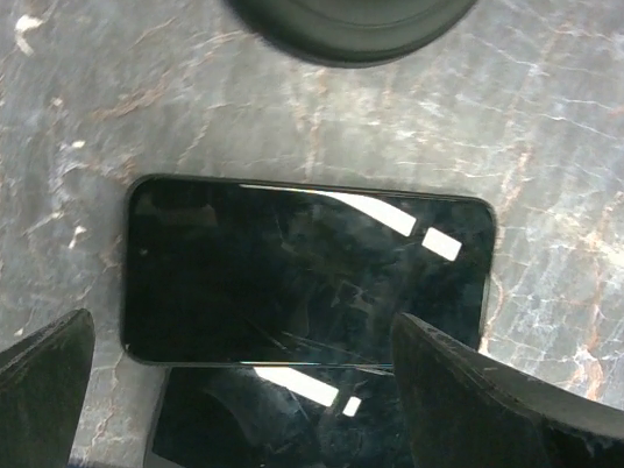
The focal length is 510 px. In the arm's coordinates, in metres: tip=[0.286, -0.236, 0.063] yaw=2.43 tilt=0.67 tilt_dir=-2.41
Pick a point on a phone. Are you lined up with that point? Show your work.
Phone: at (277, 269)
Spot straight below the gripper: (234, 288)
Offset right in the image ≈ 0.017 m
Offset up in the image ≈ 0.007 m
Image right, in the arm's axes = (cos(yaw), sin(yaw)) = (cos(2.43), sin(2.43)) = (-0.757, 0.653)
Image up, in the arm's axes = (-sin(yaw), cos(yaw)) = (-0.653, -0.757)
Move = offset right × image right + offset up × image up = 0.017 × (-0.757, 0.653) + 0.007 × (-0.653, -0.757) = (-0.017, 0.006) m
New position = tip + move = (0.286, -0.236) + (-0.017, 0.006) = (0.269, -0.230) m
Distance to move = √((-0.017)² + 0.006²) = 0.018 m
Lined up (within 0.02 m)? 0.018 < 0.02, so yes
